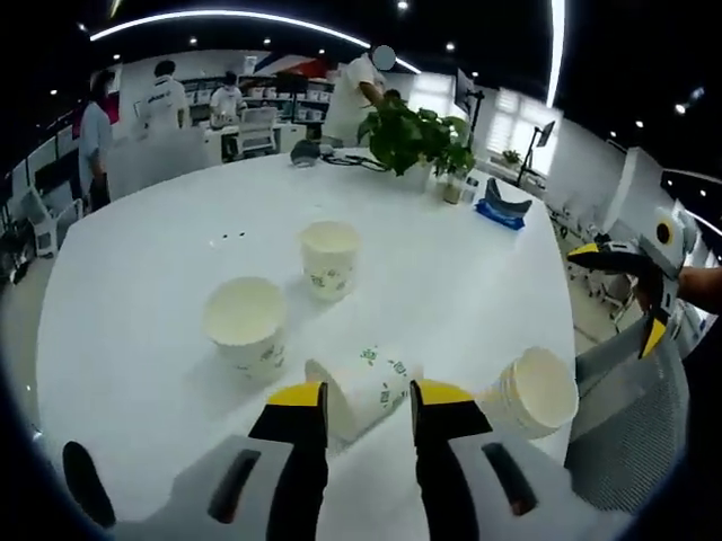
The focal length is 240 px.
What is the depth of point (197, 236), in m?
0.368
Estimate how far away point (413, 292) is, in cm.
34.4
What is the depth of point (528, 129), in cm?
363.8
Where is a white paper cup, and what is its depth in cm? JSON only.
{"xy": [329, 242], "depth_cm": 26.2}
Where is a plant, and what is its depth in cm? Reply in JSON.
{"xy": [407, 138], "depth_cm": 58.7}
